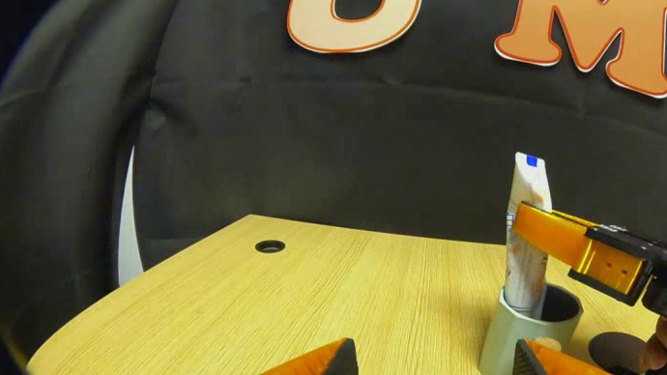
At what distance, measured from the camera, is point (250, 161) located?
695mm

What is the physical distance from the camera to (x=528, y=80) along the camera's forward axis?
44.2cm

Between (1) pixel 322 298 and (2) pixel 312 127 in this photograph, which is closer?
(1) pixel 322 298

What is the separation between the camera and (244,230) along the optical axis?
663 mm

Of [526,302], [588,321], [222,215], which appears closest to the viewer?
[526,302]

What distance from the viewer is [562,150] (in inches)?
17.94

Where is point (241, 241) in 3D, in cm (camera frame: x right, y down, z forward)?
(-19.4, 11.6, 60.7)

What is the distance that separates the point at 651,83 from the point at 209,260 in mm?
934

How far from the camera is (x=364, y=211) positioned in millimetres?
639

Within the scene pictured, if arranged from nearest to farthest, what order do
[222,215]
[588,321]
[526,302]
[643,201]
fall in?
[526,302]
[588,321]
[643,201]
[222,215]

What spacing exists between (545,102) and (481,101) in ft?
0.397

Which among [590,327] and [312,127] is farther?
[312,127]

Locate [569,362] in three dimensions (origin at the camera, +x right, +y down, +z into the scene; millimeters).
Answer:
(90, 83, 79)

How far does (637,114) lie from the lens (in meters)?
0.369

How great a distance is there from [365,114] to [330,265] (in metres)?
0.317

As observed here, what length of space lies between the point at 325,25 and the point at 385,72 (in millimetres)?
173

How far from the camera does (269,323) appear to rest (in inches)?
13.76

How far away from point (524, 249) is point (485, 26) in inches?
18.49

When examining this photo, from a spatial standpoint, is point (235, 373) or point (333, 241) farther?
point (333, 241)

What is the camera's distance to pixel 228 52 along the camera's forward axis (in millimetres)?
636

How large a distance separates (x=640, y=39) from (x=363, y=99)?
0.587 meters

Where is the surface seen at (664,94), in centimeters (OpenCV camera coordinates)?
(62.5, -25.0, 32.0)

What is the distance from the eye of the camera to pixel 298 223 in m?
0.702
